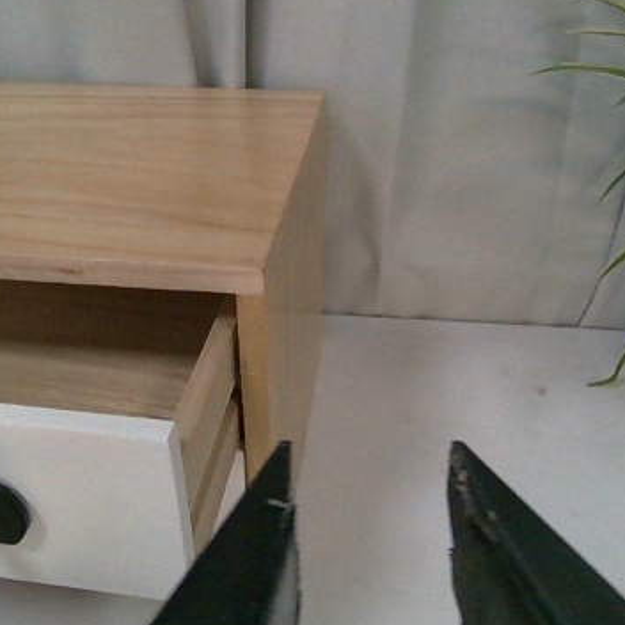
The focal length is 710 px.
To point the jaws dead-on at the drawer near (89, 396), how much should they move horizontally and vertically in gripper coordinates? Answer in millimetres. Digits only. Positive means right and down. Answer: (-106, 135)
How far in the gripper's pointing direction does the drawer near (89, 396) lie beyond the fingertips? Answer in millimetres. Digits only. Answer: 186
